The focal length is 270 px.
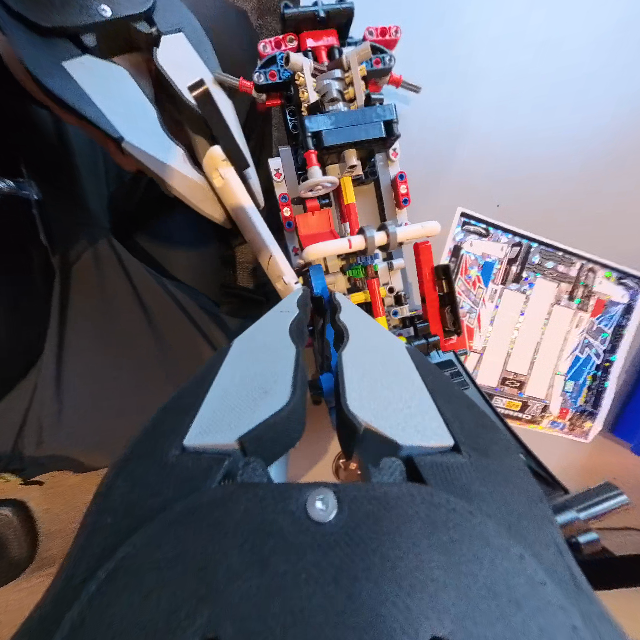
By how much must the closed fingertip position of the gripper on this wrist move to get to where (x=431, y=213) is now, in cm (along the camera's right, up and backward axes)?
(8.7, 6.8, -5.5)

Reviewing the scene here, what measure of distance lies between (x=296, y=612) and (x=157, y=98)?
0.246 meters

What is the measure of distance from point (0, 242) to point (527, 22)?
16.92 inches

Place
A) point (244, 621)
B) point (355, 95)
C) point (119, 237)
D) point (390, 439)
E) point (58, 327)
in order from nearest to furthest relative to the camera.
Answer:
point (244, 621), point (390, 439), point (355, 95), point (58, 327), point (119, 237)

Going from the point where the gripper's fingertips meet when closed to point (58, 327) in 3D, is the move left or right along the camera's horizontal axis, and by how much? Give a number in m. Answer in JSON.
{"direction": "left", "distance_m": 0.257}

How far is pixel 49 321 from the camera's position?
0.855 feet

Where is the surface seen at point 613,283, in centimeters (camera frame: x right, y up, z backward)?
(25.9, 3.2, -23.7)

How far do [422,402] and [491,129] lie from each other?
0.237 m

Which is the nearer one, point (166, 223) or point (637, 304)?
point (637, 304)

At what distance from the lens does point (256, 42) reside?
0.965 ft

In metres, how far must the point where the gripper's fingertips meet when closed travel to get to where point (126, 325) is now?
0.253

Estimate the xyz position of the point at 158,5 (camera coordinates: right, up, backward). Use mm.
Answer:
(-91, 177, -151)

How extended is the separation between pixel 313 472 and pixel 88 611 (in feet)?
0.674

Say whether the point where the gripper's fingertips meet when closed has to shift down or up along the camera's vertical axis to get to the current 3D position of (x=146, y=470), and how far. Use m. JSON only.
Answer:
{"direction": "down", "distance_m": 0.047}

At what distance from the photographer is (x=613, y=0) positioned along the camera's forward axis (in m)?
0.205

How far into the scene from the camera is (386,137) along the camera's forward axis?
0.148 metres

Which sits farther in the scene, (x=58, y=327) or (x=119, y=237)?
(x=119, y=237)

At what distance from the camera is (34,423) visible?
0.263 m

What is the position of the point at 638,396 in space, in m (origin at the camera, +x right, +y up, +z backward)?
(0.292, -0.070, -0.246)

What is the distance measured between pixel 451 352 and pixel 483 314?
0.284ft

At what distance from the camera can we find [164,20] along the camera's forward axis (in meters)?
0.152

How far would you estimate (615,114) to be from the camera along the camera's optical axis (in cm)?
21.7

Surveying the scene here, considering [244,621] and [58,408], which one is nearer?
[244,621]

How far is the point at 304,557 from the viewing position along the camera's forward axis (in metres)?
0.043

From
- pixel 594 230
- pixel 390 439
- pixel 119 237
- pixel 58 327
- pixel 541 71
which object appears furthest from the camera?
pixel 119 237

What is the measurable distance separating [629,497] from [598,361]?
15.6cm

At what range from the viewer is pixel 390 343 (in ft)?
0.318
